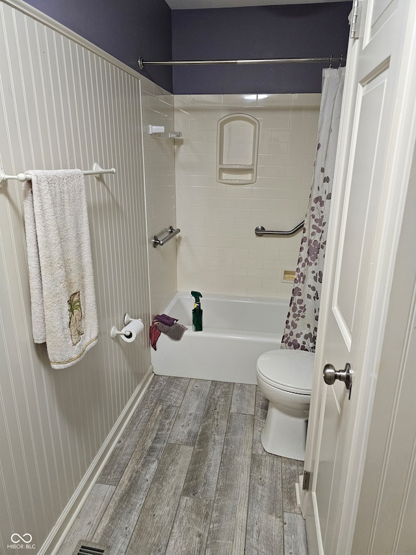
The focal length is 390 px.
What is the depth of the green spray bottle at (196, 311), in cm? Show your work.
Edge pixels: (196, 291), (197, 331)
Real size: about 29.1 cm
Size in pixels = sqrt((197 - 196)^2 + (331 - 291)^2) = 40 px
Depth = focal length * real size / size in pixels = 390 * 29.1 / 40 = 283.7 cm
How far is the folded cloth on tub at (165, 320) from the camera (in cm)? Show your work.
Edge pixels: (154, 317), (176, 322)
Real size: about 16.6 cm
Size in pixels = sqrt((176 - 154)^2 + (322 - 317)^2) = 23 px
Depth = focal length * real size / size in pixels = 390 * 16.6 / 23 = 281.5 cm
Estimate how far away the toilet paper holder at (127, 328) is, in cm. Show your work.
Edge pixels: (126, 313), (126, 342)
Real size: about 15.0 cm
Size in pixels = 342 - 313 = 29 px
Depth = focal length * real size / size in pixels = 390 * 15.0 / 29 = 201.7 cm
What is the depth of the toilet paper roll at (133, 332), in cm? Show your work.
Edge pixels: (141, 319), (123, 340)
Real size: about 14.6 cm
Size in pixels = sqrt((141 - 123)^2 + (340 - 319)^2) = 28 px
Depth = focal length * real size / size in pixels = 390 * 14.6 / 28 = 203.4 cm
